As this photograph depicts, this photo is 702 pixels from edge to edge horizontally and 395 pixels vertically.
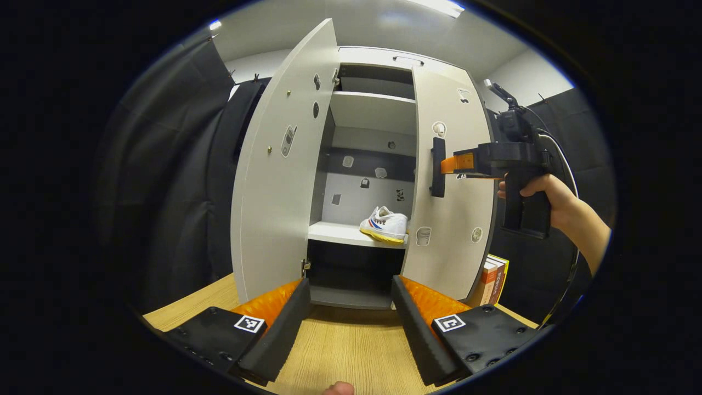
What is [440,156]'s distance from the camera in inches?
12.52

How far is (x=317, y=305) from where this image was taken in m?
0.49

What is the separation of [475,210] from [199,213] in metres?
1.10

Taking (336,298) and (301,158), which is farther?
(336,298)

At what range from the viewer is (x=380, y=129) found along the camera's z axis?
66.5cm

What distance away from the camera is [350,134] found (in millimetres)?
672

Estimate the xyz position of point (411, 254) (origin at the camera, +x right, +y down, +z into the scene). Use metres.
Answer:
(0.131, 0.131, 0.347)

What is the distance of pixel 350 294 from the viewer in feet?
1.39

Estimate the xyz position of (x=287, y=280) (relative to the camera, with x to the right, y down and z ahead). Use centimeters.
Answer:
(-11.6, 16.4, 27.8)

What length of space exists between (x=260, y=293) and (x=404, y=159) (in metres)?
0.68

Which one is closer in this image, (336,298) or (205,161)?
(336,298)

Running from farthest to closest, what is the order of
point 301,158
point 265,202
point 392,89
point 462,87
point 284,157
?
point 392,89 → point 462,87 → point 301,158 → point 284,157 → point 265,202

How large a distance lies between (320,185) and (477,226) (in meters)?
0.48

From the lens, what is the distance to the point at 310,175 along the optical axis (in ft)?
1.22

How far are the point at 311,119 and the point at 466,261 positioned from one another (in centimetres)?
51.0

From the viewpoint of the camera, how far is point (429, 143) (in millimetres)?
346

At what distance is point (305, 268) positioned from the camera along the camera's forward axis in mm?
385

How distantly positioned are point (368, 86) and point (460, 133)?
0.45m

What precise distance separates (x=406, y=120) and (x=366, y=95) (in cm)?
19.4

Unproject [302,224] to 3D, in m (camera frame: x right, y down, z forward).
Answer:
(-0.100, 0.054, 0.354)

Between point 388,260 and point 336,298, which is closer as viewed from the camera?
point 336,298

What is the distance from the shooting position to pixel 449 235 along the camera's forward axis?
0.34 m

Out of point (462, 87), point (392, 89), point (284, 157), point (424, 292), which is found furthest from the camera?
point (392, 89)
